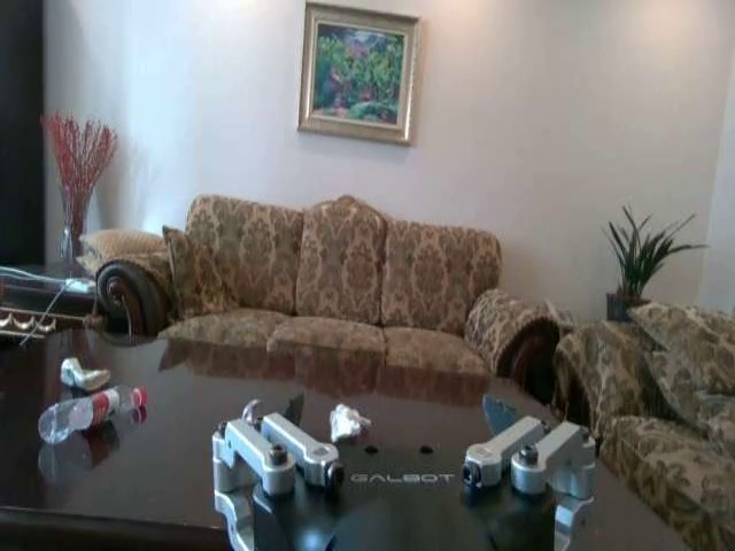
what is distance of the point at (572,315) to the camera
Looks like 2.686 meters.
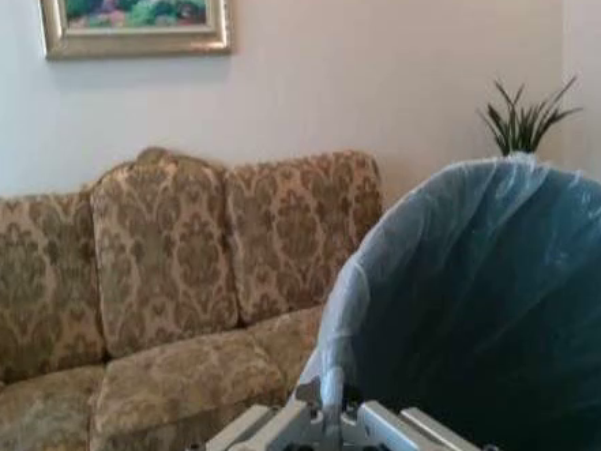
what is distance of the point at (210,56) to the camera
Looks like 2.164 meters.
